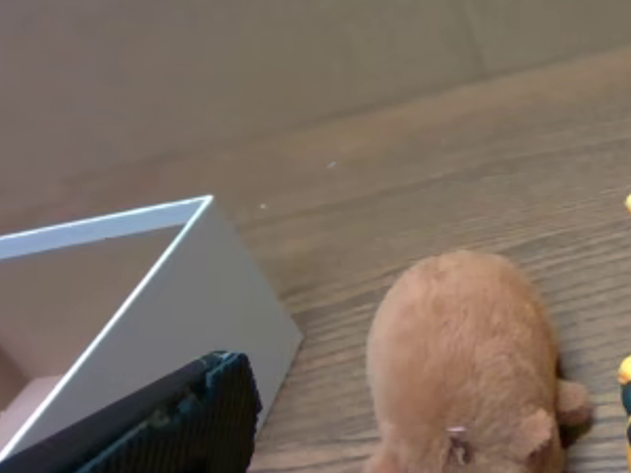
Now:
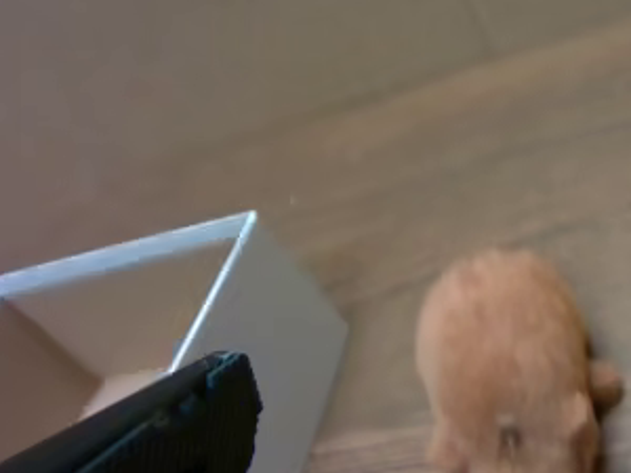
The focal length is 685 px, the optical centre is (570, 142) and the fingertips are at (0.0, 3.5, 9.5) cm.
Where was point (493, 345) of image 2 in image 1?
[450, 345]
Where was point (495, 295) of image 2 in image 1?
[459, 292]
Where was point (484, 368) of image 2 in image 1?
[438, 368]
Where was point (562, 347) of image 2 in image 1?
[529, 356]
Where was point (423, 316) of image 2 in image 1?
[378, 314]
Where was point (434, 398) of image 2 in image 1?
[379, 400]
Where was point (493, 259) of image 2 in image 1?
[461, 257]
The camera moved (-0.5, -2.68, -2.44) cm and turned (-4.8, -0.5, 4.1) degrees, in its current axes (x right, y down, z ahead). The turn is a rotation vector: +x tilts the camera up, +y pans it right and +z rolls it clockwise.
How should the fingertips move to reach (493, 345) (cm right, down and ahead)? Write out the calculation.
Same point in image 1: (450, 345)
Lens distortion: small
Corrected for the turn = (450, 345) rotated by (4.8, 0.5, -4.1) degrees = (471, 291)
Disparity in y = 291 - 345 = -54 px
Pixels from centre = 291 - 142 = 149 px
Depth = (focal length * move down - pixels from centre * move ahead) / disparity = (685 * (-2.68) - 149 * (-2.44)) / (-54) = (-1835.8 - (-363.56)) / (-54) = -1472.24 / (-54) = 27.3 cm
Right of the camera = (x - centre x) * depth / focal length = (493 - 570) * 27.3 / 685 = -3.1 cm
Down from the camera = (y - centre y) * depth / focal length = (345 - 142) * 27.3 / 685 = 8.1 cm
Offset = (right, down, depth) - fingertips = (-3.1, 8.1, 27.3) - (0.0, 3.5, 9.5) = (-3.1, 4.6, 17.8) cm
Would the fingertips close on that exact spot? no
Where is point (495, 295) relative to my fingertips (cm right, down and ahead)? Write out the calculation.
Same point in image 1: (459, 292)
Lens distortion: small
Corrected for the turn = (459, 292) rotated by (4.8, 0.5, -4.1) degrees = (476, 240)
Disparity in y = 240 - 295 = -55 px
Pixels from centre = 240 - 142 = 98 px
Depth = (focal length * move down - pixels from centre * move ahead) / disparity = (685 * (-2.68) - 98 * (-2.44)) / (-55) = (-1835.8 - (-239.12)) / (-55) = -1596.68 / (-55) = 29.0 cm
Right of the camera = (x - centre x) * depth / focal length = (495 - 570) * 29.0 / 685 = -3.2 cm
Down from the camera = (y - centre y) * depth / focal length = (295 - 142) * 29.0 / 685 = 6.5 cm
Offset = (right, down, depth) - fingertips = (-3.2, 6.5, 29.0) - (0.0, 3.5, 9.5) = (-3.2, 3.0, 19.5) cm
Would the fingertips close on that exact spot? no
